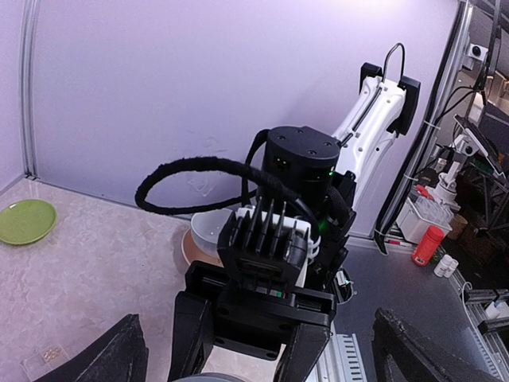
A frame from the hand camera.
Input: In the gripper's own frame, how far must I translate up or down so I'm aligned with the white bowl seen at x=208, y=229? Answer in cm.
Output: 20.1 centimeters down
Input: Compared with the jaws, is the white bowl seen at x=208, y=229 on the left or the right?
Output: left
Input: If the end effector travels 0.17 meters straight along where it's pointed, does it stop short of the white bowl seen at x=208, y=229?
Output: yep
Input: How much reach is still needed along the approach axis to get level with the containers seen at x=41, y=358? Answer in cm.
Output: around 7.1 centimeters
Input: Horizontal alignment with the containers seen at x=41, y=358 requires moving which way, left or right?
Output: left
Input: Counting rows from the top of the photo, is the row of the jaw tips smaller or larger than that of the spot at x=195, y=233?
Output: larger
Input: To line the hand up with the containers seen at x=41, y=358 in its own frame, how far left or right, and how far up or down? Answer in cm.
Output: 29.6 centimeters left, then 23.4 centimeters down
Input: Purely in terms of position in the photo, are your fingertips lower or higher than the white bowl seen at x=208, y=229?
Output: lower
